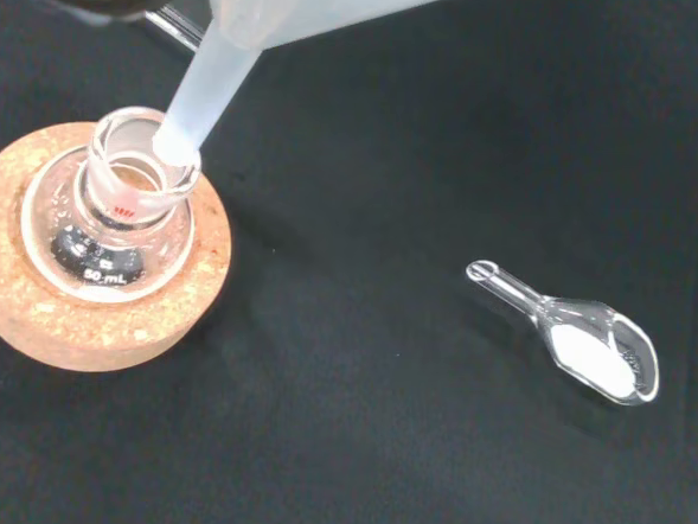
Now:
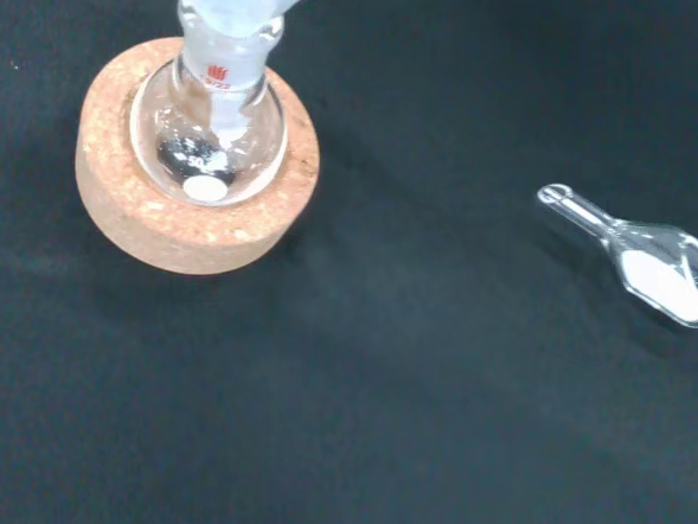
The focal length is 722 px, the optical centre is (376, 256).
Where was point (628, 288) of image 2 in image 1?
[558, 364]
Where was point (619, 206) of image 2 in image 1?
[549, 279]
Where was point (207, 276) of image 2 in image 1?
[109, 373]
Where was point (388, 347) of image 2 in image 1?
[306, 441]
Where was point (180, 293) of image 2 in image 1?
[77, 394]
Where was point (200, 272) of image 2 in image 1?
[100, 369]
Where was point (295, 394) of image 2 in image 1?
[203, 499]
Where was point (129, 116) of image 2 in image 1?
[21, 210]
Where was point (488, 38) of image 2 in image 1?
[417, 109]
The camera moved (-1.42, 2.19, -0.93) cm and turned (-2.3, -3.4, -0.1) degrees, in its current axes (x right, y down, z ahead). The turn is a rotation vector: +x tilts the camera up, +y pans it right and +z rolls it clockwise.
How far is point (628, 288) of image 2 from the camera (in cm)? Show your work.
Match in image 1: (558, 364)
Lens distortion: small
Without the rotation = (558, 364) rotated by (2.3, 3.4, 0.1) degrees = (603, 336)
Parallax in y = 336 − 288 = 48 px
Pixels from centre = 336 − 256 = 80 px
Depth = (focal length × move down − pixels from centre × move ahead) / parallax = (722 × 2.19 − 80 × (-0.93)) / 48 = (1581.18 − (-74.4)) / 48 = 1655.58 / 48 = 34.5 cm
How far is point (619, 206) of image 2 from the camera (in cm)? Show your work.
Match in image 1: (549, 279)
Lens distortion: small
Without the rotation = (549, 279) rotated by (2.3, 3.4, 0.1) degrees = (595, 250)
Parallax in y = 250 − 206 = 44 px
Pixels from centre = 250 − 256 = -6 px
Depth = (focal length × move down − pixels from centre × move ahead) / parallax = (722 × 2.19 − (-6) × (-0.93)) / 44 = (1581.18 − 5.58) / 44 = 1575.6 / 44 = 35.8 cm
